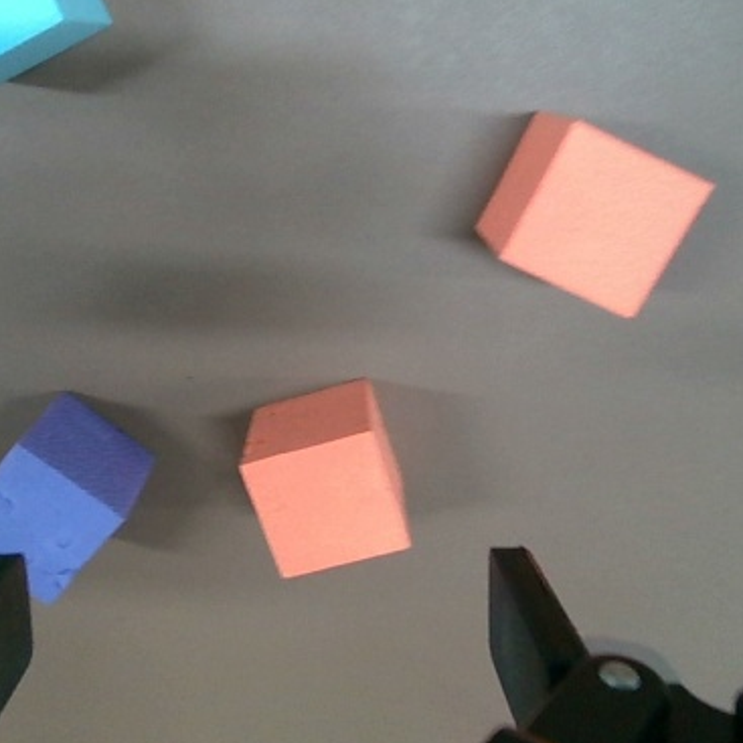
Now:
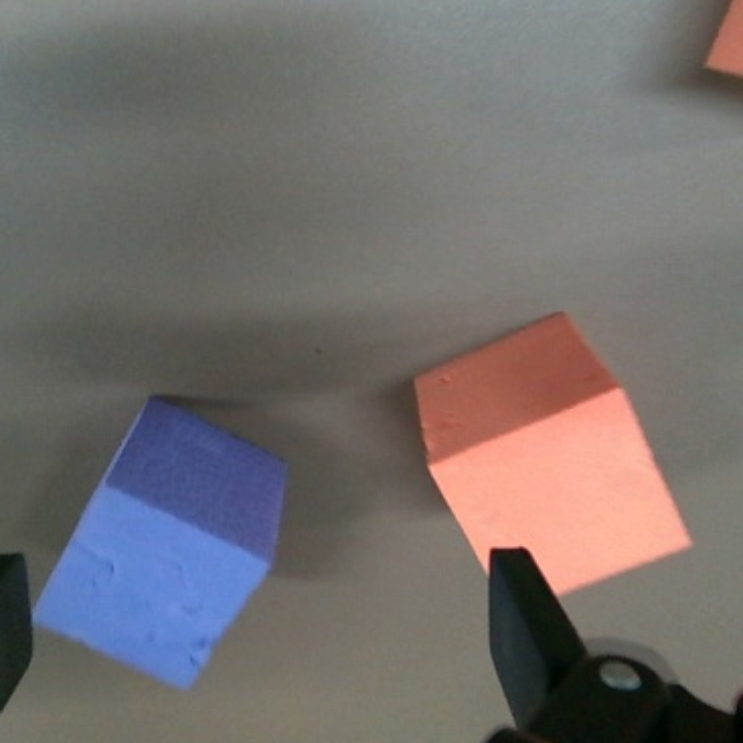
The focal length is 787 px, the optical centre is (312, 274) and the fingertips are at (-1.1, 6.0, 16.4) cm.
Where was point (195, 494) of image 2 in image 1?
[81, 463]
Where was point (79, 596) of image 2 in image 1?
out of view
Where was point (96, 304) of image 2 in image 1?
[36, 318]
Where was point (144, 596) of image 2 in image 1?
[31, 530]
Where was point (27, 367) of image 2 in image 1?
out of view
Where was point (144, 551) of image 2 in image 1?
[37, 497]
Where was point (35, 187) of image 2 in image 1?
[7, 228]
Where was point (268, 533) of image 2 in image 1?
[127, 499]
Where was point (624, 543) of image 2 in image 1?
[366, 540]
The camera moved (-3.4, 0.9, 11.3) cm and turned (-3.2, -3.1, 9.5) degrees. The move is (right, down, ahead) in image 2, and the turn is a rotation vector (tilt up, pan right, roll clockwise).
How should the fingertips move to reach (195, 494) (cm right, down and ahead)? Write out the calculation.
In image 1: (81, 463)
Lens distortion: small
Corrected for the turn = (81, 463) rotated by (3.2, 3.1, -9.5) degrees = (159, 446)
Shift in y = 446 - 494 = -48 px
Pixels from centre = 446 - 274 = 172 px
Depth = (focal length × move down - pixels from centre × move ahead) / shift = (787 × 0.9 - 172 × 11.3) / (-48) = (708.3 - 1943.6) / (-48) = -1235.3 / (-48) = 25.7 cm
Right of the camera = (x - centre x) × depth / focal length = (195 - 312) × 25.7 / 787 = -3.8 cm
Down from the camera = (y - centre y) × depth / focal length = (494 - 274) × 25.7 / 787 = 7.2 cm
From the fingertips = (right, down, depth) - fingertips = (-3.8, 7.2, 25.7) - (-1.1, 6.0, 16.4) = (-2.7, 1.2, 9.3) cm
If I closed now, would that point be between the fingertips? no
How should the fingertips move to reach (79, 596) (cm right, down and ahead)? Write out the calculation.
In image 1: out of view, so can't triangulate
Depth by eye ≈ 25.5 cm
Right of the camera = (x - centre x) × depth / focal length = (79 - 312) × 25.5 / 787 = -7.5 cm
Down from the camera = (y - centre y) × depth / focal length = (596 - 274) × 25.5 / 787 = 10.4 cm
From the fingertips = (right, down, depth) - fingertips = (-7.5, 10.4, 25.5) - (-1.1, 6.0, 16.4) = (-6.4, 4.4, 9.1) cm
If I closed now, would that point be between the fingertips? no
